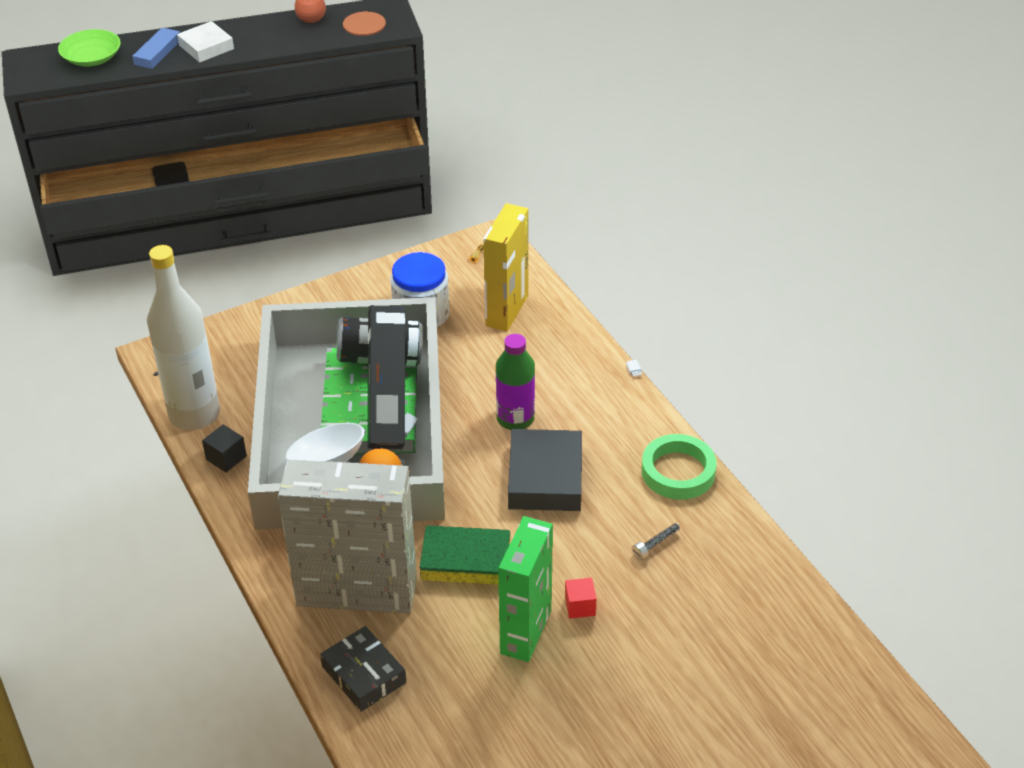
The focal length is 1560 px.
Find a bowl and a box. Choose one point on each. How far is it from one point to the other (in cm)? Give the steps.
Bowl: at (328, 443), depth: about 219.9 cm
Box: at (363, 668), depth: about 192.5 cm
Gap in the image plane: about 27.8 cm
Depth gap = 219.9 - 192.5 = 27.4 cm
Distance = sqrt(gap in the image plane^2 + depth gap^2) = sqrt(27.8^2 + 27.4^2) = 39.0 cm
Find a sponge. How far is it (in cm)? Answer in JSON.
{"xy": [463, 554], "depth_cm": 205.7}
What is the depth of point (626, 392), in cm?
231.4
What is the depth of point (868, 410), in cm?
316.8
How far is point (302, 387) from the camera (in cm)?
232.2
